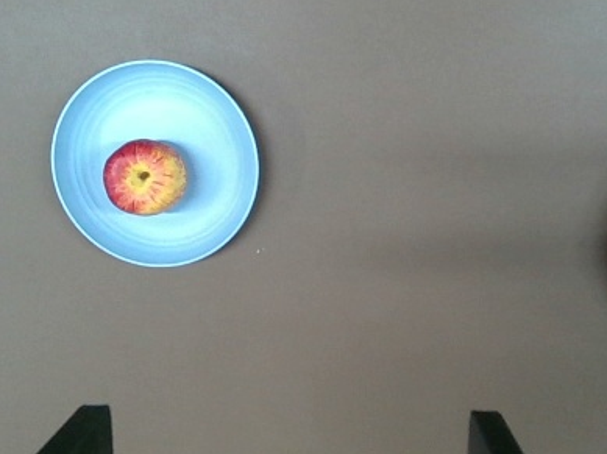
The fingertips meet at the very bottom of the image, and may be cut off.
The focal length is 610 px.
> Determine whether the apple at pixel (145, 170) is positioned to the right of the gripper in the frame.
no
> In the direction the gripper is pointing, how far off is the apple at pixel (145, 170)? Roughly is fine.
38 centimeters
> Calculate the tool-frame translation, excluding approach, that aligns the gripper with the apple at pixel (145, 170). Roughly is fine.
15 centimeters left and 7 centimeters up
